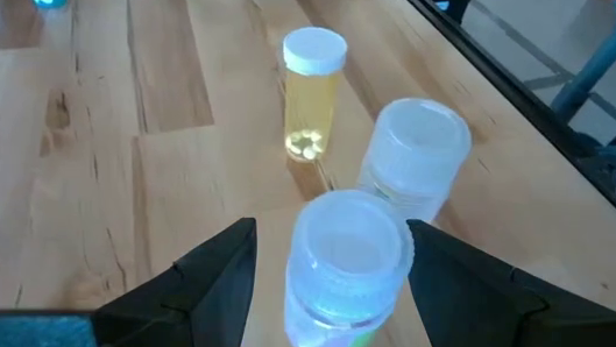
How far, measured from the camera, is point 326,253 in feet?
0.302

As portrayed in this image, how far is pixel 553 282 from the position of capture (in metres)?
0.158

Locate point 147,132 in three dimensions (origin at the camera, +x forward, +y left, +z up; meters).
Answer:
(0.199, 0.086, 0.022)

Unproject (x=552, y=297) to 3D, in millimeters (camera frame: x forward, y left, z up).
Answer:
(64, -42, -21)

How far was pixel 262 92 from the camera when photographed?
0.227m

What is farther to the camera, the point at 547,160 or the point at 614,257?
the point at 547,160

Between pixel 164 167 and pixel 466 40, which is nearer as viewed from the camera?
pixel 164 167

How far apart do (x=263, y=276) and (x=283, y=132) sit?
0.085 meters

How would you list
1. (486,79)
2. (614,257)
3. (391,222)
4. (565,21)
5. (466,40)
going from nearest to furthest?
(391,222)
(614,257)
(486,79)
(466,40)
(565,21)

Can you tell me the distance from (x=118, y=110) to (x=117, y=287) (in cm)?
10.8

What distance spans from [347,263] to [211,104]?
15.5 centimetres

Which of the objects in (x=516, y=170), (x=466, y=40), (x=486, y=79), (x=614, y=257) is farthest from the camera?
(x=466, y=40)

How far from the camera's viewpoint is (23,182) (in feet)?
0.565

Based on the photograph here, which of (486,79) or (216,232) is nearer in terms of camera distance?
(216,232)

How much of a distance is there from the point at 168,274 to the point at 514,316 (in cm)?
6.1

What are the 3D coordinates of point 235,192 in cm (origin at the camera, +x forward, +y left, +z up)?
(17.7, 3.4, -0.9)

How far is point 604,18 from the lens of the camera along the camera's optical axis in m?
2.243

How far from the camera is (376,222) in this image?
0.098 meters

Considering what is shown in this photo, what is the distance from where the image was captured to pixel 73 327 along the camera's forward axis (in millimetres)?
34

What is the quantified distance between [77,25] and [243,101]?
5.80 inches

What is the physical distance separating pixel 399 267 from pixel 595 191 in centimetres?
16.1

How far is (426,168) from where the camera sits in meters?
0.121

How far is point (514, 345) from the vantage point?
0.062 metres
